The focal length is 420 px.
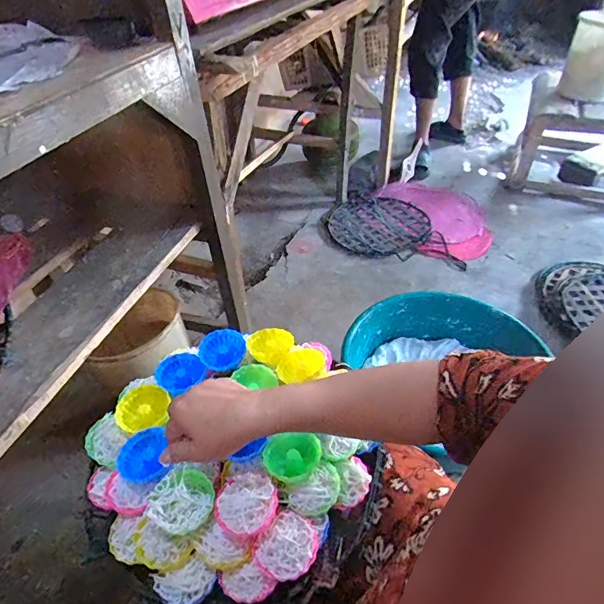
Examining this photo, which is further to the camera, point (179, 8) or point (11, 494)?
point (11, 494)

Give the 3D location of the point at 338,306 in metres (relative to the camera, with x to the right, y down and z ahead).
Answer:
(0.111, 0.013, 1.261)

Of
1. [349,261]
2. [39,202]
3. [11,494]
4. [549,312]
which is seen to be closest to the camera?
[39,202]

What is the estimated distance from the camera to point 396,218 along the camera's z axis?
156.1 centimetres

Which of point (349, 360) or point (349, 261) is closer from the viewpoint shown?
point (349, 360)

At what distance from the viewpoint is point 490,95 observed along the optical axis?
7.537 feet

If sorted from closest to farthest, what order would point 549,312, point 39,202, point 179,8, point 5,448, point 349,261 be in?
1. point 5,448
2. point 179,8
3. point 39,202
4. point 549,312
5. point 349,261

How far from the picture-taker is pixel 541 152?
1.688m

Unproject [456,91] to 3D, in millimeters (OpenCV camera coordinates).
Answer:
(707, -962, 1917)

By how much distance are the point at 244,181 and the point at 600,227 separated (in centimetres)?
132.2

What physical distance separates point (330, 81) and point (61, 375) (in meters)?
1.308

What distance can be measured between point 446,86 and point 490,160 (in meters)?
0.392

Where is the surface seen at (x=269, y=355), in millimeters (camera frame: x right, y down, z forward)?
(-43, 70, 548)

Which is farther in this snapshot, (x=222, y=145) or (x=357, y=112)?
(x=357, y=112)

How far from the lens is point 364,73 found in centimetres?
150.7

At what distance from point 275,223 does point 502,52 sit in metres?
1.822

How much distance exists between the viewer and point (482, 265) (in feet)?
4.544

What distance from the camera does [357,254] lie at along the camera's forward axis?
4.714ft

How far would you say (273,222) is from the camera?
5.171 ft

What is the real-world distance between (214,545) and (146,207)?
1.948 feet

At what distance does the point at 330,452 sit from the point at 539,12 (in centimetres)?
255.1

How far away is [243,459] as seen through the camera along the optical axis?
17.93 inches

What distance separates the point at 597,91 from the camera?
1.607 metres
